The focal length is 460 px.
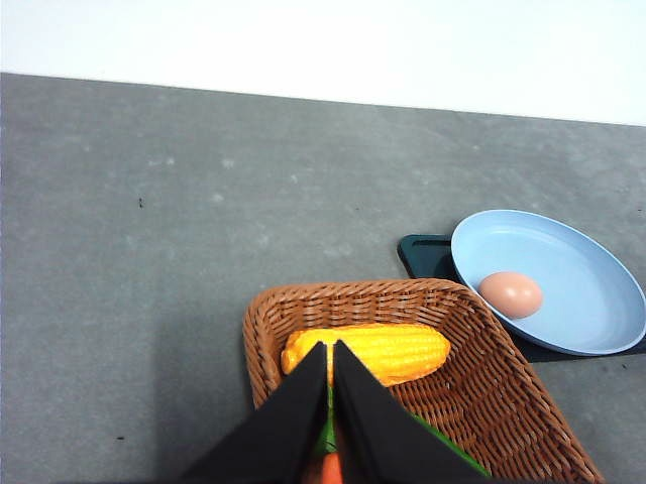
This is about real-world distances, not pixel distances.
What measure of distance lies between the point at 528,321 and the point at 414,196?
220 millimetres

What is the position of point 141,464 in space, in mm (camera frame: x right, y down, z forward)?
(-123, 142, 293)

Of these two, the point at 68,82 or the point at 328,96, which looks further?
the point at 328,96

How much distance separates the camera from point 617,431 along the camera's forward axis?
390 millimetres

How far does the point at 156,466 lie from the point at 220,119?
477 millimetres

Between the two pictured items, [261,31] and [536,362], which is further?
[261,31]

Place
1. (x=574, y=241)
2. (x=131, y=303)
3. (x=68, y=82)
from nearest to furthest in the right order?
(x=131, y=303)
(x=574, y=241)
(x=68, y=82)

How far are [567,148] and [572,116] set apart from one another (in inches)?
6.43

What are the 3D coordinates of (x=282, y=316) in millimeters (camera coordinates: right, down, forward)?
(-40, 56, 341)

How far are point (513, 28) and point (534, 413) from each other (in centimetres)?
68.1

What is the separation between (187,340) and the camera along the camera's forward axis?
1.208ft

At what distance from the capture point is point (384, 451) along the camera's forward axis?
0.244 feet

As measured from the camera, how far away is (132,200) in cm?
48.1

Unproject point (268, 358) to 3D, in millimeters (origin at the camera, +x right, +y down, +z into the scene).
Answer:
(-43, 75, 292)

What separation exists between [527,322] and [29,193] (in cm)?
51.0

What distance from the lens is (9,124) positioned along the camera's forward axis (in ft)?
1.75

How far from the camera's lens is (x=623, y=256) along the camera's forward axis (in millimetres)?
601

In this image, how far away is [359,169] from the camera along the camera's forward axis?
24.66 inches

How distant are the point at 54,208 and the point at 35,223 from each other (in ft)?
0.08

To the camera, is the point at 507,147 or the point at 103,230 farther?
the point at 507,147

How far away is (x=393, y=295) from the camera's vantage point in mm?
372

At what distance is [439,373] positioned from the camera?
0.38m

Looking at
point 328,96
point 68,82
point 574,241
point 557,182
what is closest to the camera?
point 574,241
